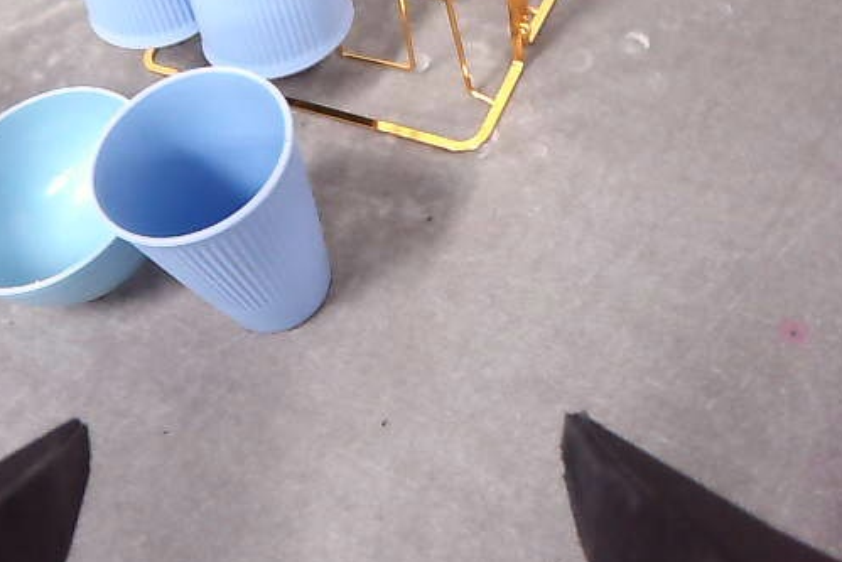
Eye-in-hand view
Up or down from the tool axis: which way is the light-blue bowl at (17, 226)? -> Go down.
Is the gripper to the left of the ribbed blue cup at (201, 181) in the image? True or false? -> false
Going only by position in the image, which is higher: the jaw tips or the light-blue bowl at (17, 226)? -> In the image, the light-blue bowl at (17, 226) appears higher than the jaw tips.
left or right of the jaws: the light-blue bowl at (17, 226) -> Left for the light-blue bowl at (17, 226).
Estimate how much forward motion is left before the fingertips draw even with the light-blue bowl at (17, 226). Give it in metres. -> 0.284 metres ahead.
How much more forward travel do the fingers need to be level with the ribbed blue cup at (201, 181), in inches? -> Around 8.9 inches to go.
